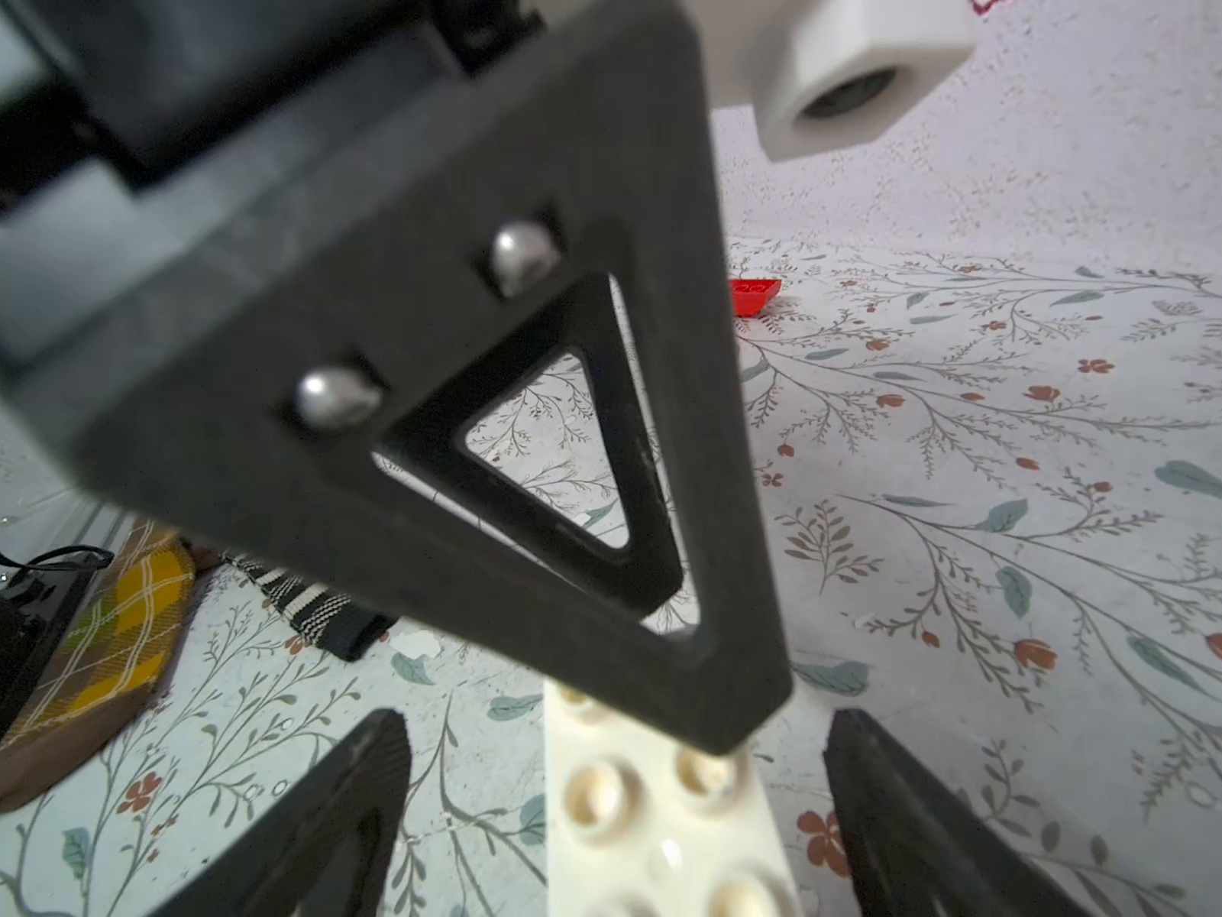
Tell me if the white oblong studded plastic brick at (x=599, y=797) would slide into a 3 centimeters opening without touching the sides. Yes
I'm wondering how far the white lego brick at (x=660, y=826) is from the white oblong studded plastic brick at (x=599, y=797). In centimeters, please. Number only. 1.0
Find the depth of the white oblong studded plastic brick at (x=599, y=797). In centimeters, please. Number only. 7.6
